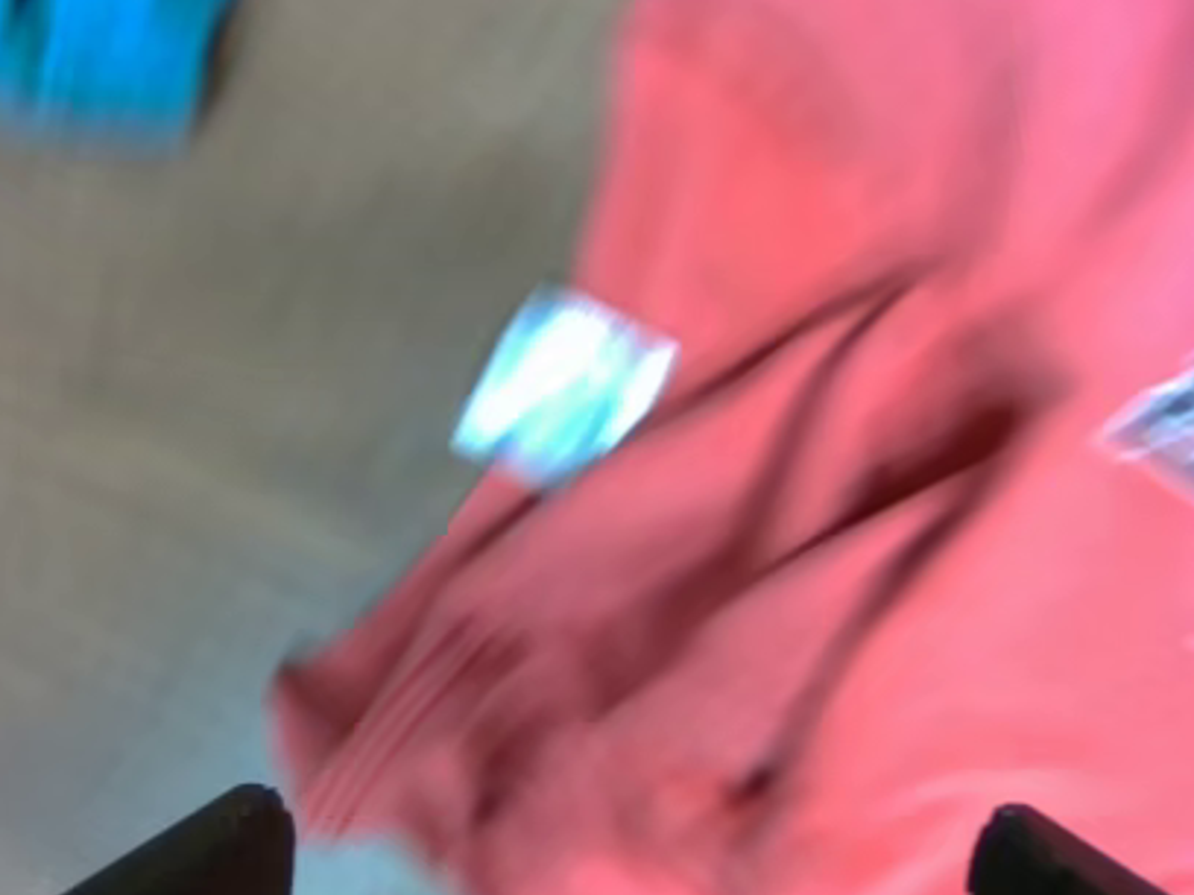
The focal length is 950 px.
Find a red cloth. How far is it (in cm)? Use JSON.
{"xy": [689, 706], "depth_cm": 22.6}
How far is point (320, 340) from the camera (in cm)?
21.4
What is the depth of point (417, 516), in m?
0.220
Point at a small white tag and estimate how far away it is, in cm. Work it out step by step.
Position in the image: (572, 381)
Endpoints: (523, 474), (609, 311)
Apparent size = sqrt((609 - 523)**2 + (474 - 311)**2) = 184 px
Actual size ~ 4.2 cm
Depth = focal length * actual size / apparent size = 950 * 4.2 / 184 = 21.7 cm
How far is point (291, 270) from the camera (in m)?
0.211
